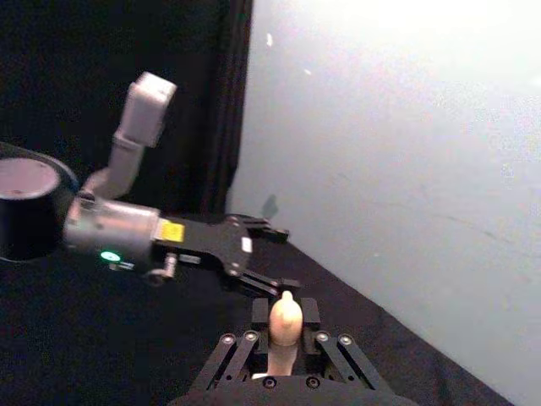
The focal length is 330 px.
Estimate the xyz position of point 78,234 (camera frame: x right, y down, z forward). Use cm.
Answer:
(-17.1, 2.8, 29.6)

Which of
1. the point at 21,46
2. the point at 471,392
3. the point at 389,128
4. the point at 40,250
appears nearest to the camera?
the point at 40,250

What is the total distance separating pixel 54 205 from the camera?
29.0 cm

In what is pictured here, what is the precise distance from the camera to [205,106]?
0.947 meters

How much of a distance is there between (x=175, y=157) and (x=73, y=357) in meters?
0.680

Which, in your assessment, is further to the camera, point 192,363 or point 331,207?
point 331,207

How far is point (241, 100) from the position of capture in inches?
36.84

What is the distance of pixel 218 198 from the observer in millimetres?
995

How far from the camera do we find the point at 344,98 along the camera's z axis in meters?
0.619

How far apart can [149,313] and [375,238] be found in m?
0.369

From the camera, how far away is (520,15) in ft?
1.266

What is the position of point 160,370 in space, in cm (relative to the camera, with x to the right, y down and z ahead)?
(-11.2, 17.2, 34.1)

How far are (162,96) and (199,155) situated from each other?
0.757 meters

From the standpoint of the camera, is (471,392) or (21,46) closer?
(471,392)

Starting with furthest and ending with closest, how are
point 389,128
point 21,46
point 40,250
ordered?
point 21,46, point 389,128, point 40,250

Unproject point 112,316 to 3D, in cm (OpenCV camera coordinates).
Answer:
(-19.3, 14.0, 40.6)

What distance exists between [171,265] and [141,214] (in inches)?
2.23

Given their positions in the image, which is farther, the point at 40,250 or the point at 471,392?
the point at 471,392

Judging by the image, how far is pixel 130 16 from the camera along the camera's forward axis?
799mm

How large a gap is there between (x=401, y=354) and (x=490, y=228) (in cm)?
19.6

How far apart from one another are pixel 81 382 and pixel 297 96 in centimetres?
63.8

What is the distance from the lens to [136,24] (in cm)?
81.0

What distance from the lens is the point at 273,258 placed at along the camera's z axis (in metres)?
0.659
